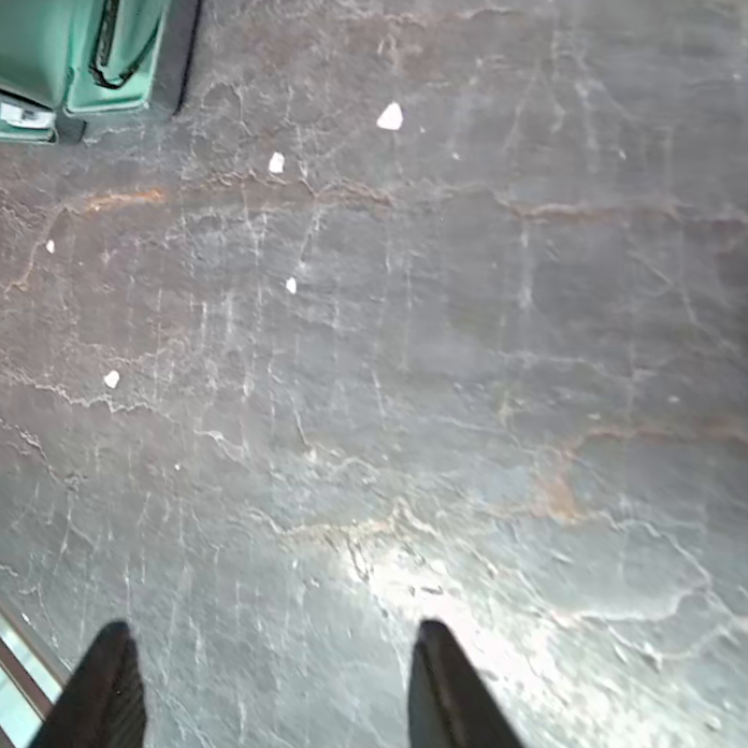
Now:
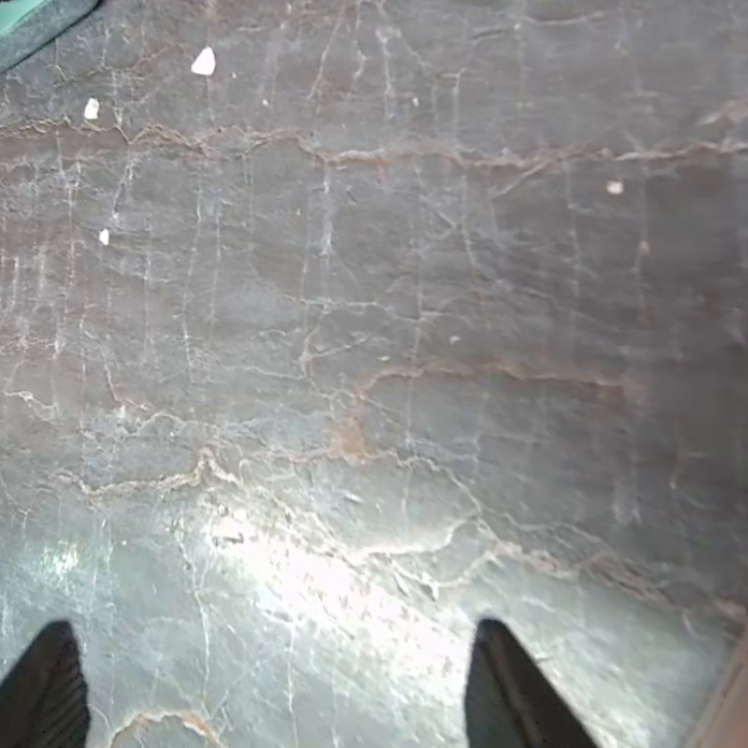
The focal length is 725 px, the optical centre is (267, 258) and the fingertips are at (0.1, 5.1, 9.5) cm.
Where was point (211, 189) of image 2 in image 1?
[400, 241]
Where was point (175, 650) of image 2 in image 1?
[372, 696]
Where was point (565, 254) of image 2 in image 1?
out of view
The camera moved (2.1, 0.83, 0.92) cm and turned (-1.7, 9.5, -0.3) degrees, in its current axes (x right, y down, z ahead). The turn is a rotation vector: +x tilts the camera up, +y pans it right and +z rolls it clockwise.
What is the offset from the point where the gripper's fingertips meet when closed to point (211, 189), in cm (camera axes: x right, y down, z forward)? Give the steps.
Match in image 1: (400, 241)
Lens distortion: small
Corrected for the turn = (400, 241) rotated by (1.7, -9.5, 0.3) degrees = (279, 220)
Parallax in x = 279 - 211 = 68 px
Pixels from centre = 279 - 267 = 12 px
Depth = (focal length * move right - pixels from centre * move ahead) / parallax = (725 * 2.1 - 12 * 0.92) / 68 = (1522.5 - 11.04) / 68 = 1511.46 / 68 = 22.2 cm
Right of the camera = (x - centre x) * depth / focal length = (211 - 267) * 22.2 / 725 = -1.7 cm
Down from the camera = (y - centre y) * depth / focal length = (189 - 258) * 22.2 / 725 = -2.1 cm
From the fingertips = (right, down, depth) - fingertips = (-1.7, -2.1, 22.2) - (0.1, 5.1, 9.5) = (-1.8, -7.2, 12.7) cm
Would closing now pinch that exact spot? no
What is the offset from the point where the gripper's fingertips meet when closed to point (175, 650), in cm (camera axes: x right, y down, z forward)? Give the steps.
Match in image 1: (372, 696)
Lens distortion: small
Corrected for the turn = (372, 696) rotated by (1.7, -9.5, 0.3) degrees = (248, 663)
Parallax in x = 248 - 175 = 73 px
Pixels from centre = 248 - 267 = -19 px
Depth = (focal length * move right - pixels from centre * move ahead) / parallax = (725 * 2.1 - (-19) * 0.92) / 73 = (1522.5 - (-17.48)) / 73 = 1539.98 / 73 = 21.1 cm
Right of the camera ~ -2.7 cm
Down from the camera ~ 10.7 cm
From the fingertips = (right, down, depth) - fingertips = (-2.7, 10.7, 21.1) - (0.1, 5.1, 9.5) = (-2.8, 5.6, 11.6) cm
Would closing now pinch that exact spot? no
